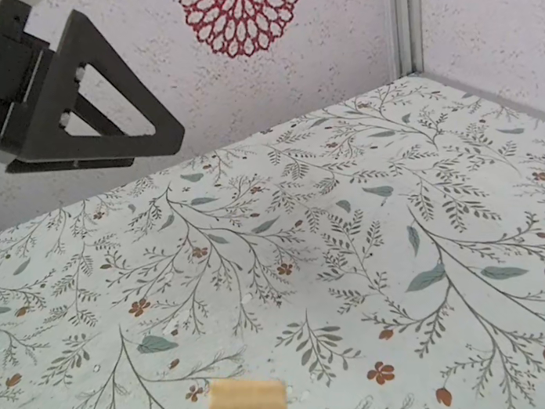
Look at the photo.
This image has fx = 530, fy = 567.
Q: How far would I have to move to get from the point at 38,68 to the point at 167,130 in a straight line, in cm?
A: 7.0 cm.
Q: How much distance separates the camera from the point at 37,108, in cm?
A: 22.2 cm.
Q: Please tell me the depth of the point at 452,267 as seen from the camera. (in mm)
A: 415 mm.
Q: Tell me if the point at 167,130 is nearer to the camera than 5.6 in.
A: No.
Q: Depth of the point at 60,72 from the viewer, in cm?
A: 22.8 cm.
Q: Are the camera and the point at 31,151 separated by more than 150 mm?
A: Yes.
